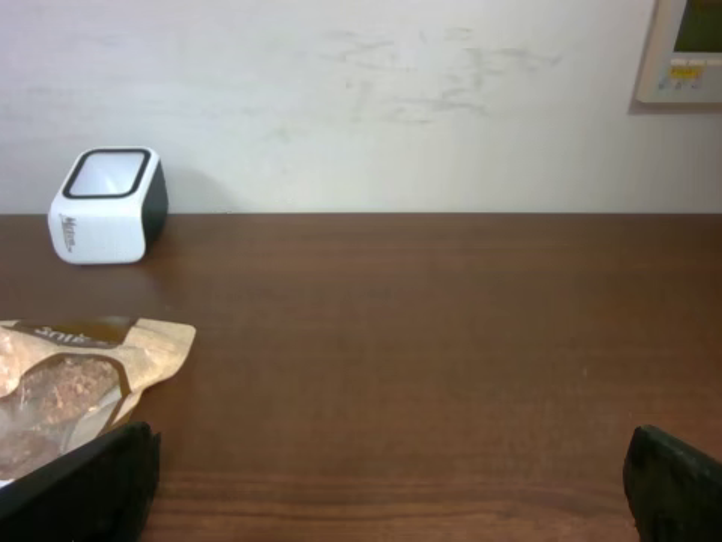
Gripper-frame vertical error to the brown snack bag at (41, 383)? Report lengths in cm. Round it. It's 12 cm down.
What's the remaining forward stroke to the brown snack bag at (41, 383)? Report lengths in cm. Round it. 17 cm ahead.
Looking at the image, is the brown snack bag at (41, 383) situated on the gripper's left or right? Looks like left.
